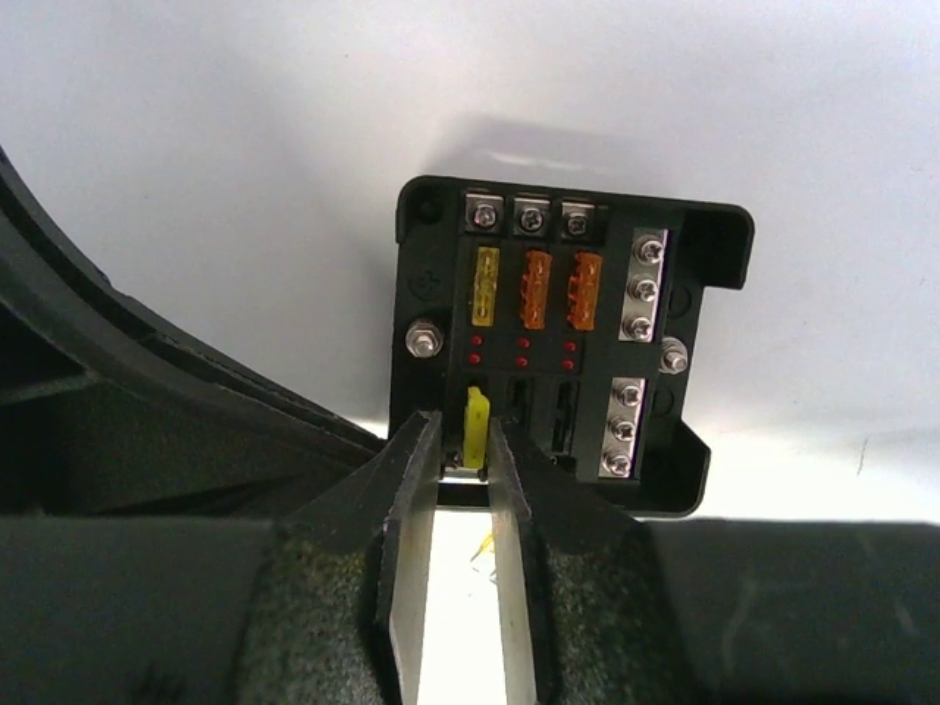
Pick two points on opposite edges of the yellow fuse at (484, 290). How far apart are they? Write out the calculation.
Actual span ≈ 1.9 cm
Edges: (481, 325), (488, 247)
Span in pixels = sqrt((488 - 481)^2 + (325 - 247)^2) = 78 px
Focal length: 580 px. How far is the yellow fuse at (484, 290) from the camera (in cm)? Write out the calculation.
Depth = focal length * actual span / span in pixels = 580 * 1.9 / 78 = 14.1 cm
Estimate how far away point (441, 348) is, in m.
0.154
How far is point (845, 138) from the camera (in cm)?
17.0
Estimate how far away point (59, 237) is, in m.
0.112
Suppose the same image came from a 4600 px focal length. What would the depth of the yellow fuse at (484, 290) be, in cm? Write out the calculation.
Depth = focal length * actual span / span in pixels = 4600 * 1.9 / 78 = 112.1 cm
